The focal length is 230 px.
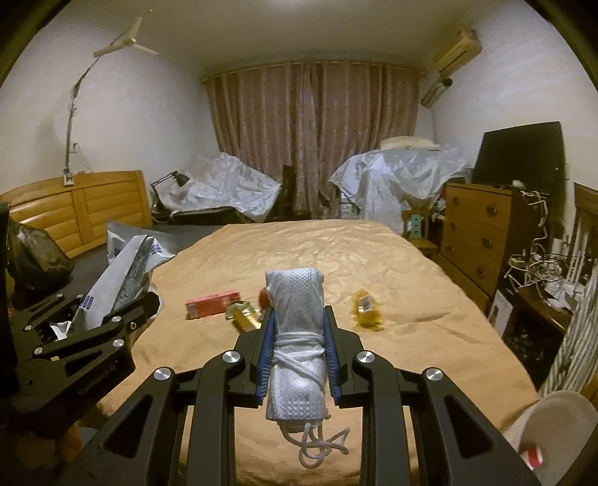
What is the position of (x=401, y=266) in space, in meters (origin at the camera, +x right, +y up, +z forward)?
(0.358, -0.046, 0.730)

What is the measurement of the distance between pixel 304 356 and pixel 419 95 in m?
3.348

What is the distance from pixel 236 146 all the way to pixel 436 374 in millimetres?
2963

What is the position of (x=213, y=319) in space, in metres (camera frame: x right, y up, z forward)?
(-0.197, -0.156, 0.500)

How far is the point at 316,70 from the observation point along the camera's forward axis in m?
2.162

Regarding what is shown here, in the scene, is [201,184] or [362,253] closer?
[362,253]

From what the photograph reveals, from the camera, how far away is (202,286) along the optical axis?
2.223 ft

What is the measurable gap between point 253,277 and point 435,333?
0.562 metres

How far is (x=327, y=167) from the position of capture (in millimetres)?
2520

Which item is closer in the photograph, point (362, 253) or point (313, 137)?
point (362, 253)

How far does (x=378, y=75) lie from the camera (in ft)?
6.863

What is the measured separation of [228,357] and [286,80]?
121.06 inches

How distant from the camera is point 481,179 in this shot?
123.6 cm

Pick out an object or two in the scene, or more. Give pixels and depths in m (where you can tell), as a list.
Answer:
- wooden headboard (75, 209)
- rolled white mask (297, 337): 0.109 m
- orange bedspread (374, 262): 0.794 m

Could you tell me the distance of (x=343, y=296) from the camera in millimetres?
585

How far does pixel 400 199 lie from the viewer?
1.862 m

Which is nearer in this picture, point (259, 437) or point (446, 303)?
point (259, 437)

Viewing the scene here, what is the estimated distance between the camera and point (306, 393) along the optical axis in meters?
0.091
